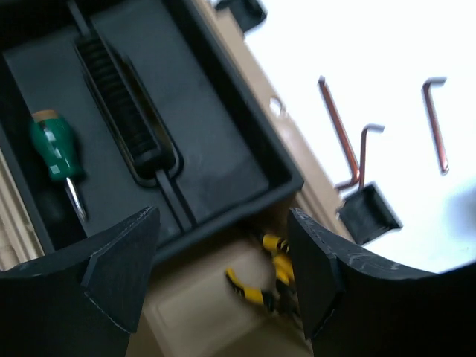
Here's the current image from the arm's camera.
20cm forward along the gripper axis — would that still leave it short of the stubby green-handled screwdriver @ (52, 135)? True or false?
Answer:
false
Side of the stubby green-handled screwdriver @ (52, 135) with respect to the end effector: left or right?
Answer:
left
